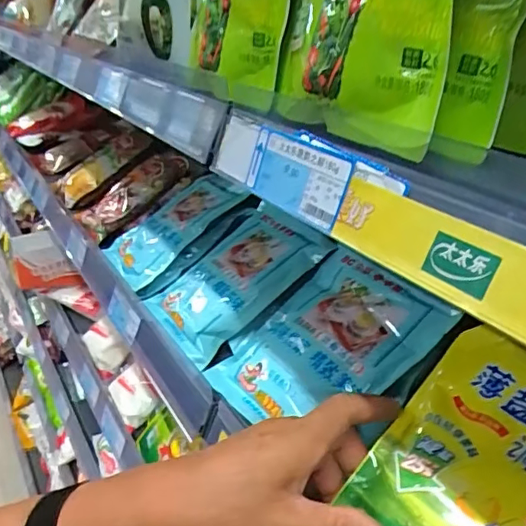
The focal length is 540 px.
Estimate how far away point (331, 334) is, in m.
0.462
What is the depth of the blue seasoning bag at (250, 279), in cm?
57.3
